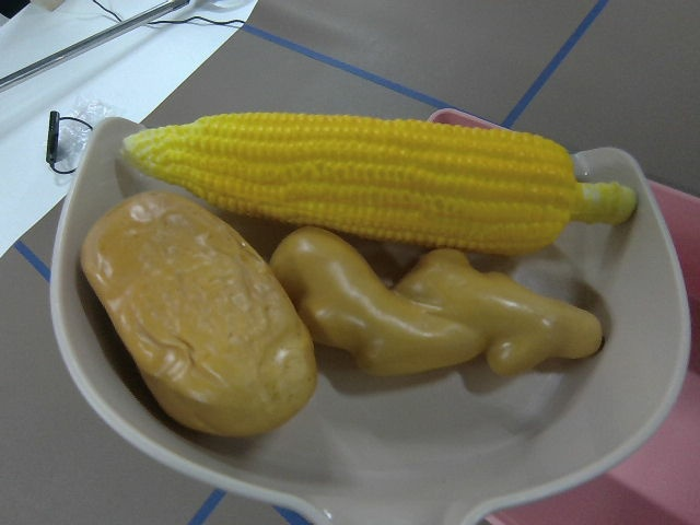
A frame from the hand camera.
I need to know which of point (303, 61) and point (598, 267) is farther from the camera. Point (303, 61).
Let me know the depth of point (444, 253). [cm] 18.3 centimeters.
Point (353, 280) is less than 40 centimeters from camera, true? Yes.
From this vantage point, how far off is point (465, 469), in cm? 16.8 centimeters.
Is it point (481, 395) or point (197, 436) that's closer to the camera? Point (197, 436).
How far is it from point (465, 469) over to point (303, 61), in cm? 57.0 centimeters.
